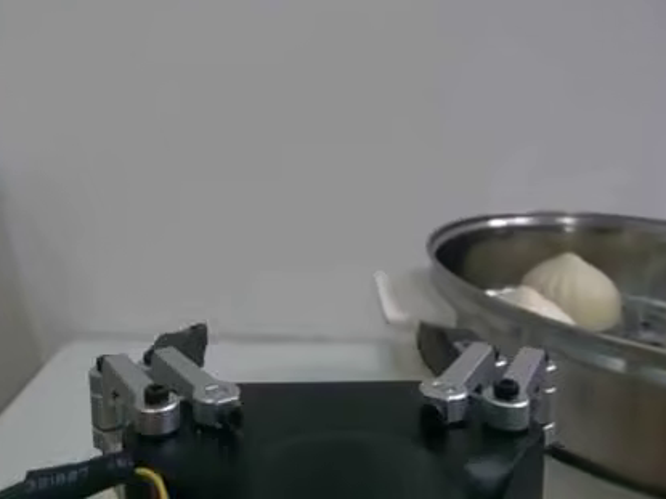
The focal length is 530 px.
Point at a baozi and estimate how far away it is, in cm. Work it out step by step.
Position in the image: (562, 278)
Edge pixels: (542, 263), (618, 319)
Size in pixels = √((618 − 542)² + (319 − 263)²) = 94 px
Physical size ≈ 7.1 cm
Distance from the camera = focal length × physical size ÷ size in pixels = 530 × 7.1 ÷ 94 = 40.0 cm
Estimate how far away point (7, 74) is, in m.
0.63
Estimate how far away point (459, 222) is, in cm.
44.2
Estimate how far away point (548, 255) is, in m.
0.46
